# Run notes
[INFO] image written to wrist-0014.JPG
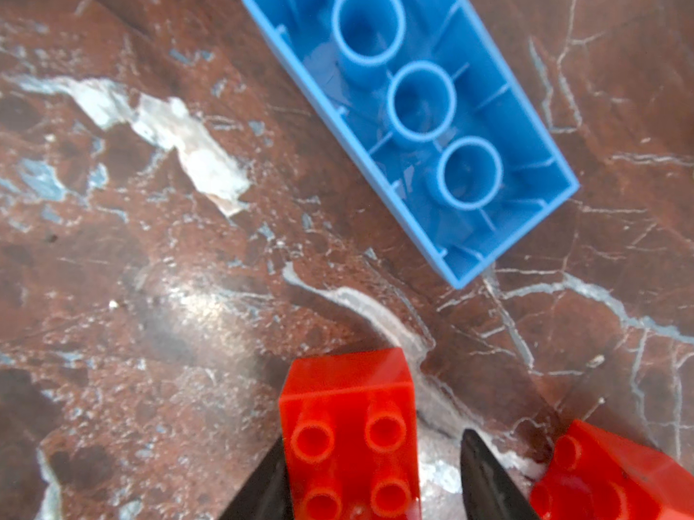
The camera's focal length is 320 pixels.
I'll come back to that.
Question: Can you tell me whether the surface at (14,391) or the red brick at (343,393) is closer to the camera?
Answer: The red brick at (343,393).

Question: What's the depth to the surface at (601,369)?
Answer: About 3.7 in.

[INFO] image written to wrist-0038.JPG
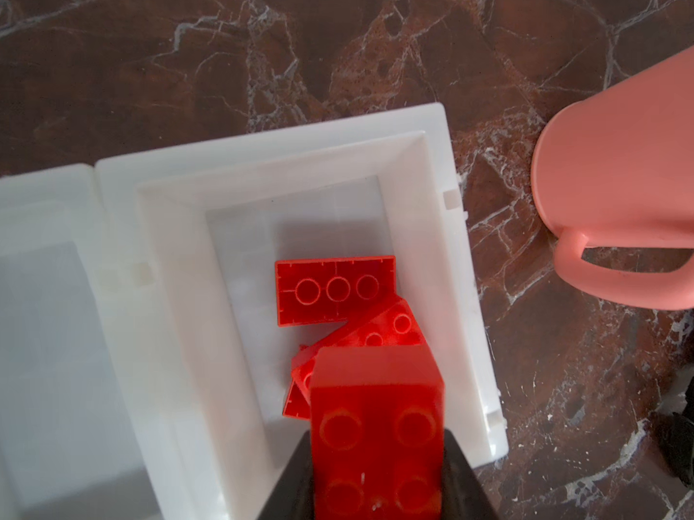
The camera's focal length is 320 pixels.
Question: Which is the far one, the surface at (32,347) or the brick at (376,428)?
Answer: The surface at (32,347).

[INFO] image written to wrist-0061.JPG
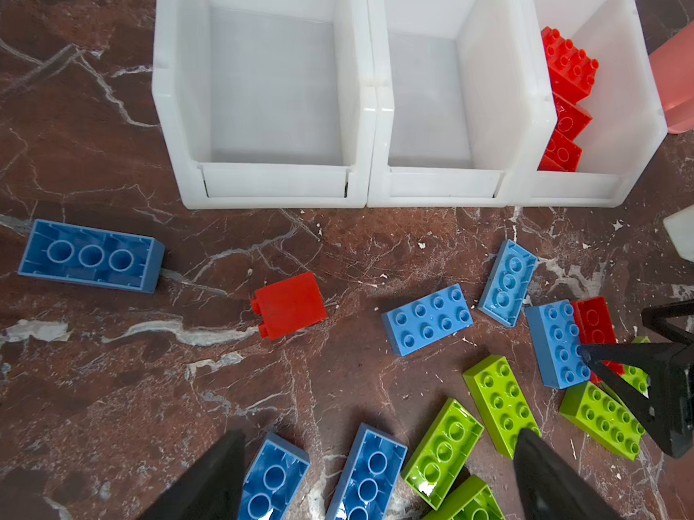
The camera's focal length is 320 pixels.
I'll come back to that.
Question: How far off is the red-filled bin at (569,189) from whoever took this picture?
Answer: About 10.2 in.

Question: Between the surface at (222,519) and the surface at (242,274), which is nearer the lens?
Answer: The surface at (222,519).

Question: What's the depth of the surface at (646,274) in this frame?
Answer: About 11.9 in.

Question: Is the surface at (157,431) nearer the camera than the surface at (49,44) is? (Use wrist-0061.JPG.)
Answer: Yes.

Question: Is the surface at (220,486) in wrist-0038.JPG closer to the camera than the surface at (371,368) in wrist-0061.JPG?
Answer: Yes.

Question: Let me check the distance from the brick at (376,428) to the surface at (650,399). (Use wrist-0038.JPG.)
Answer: About 11.7 in.

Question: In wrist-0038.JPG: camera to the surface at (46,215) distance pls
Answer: About 4.3 in.

